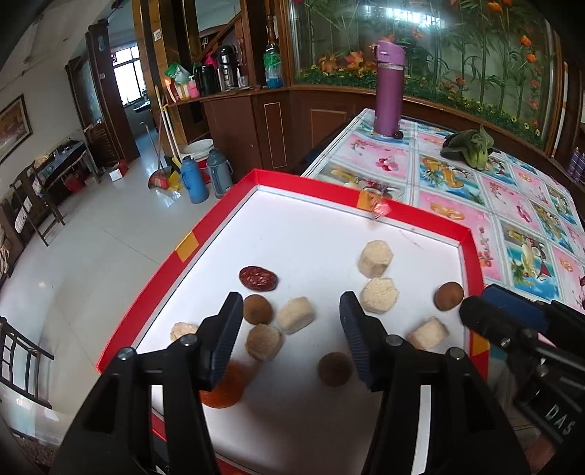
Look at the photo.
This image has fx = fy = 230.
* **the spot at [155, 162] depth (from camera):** 235cm
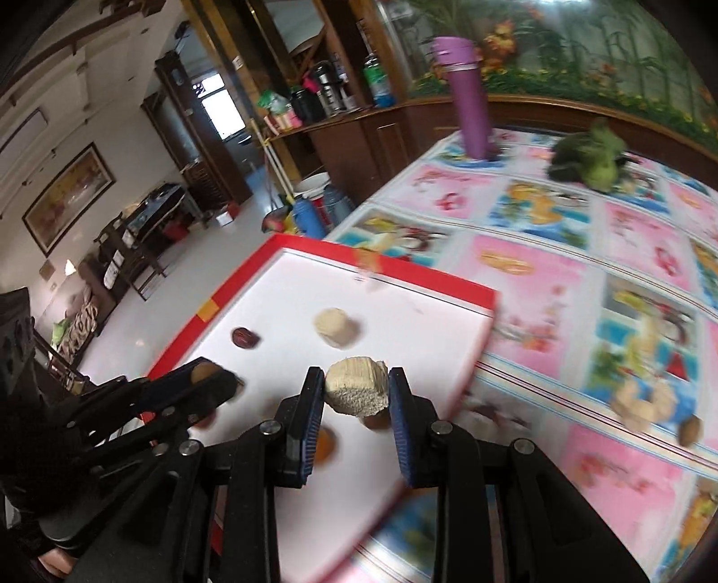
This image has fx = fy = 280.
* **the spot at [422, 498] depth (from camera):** 13cm
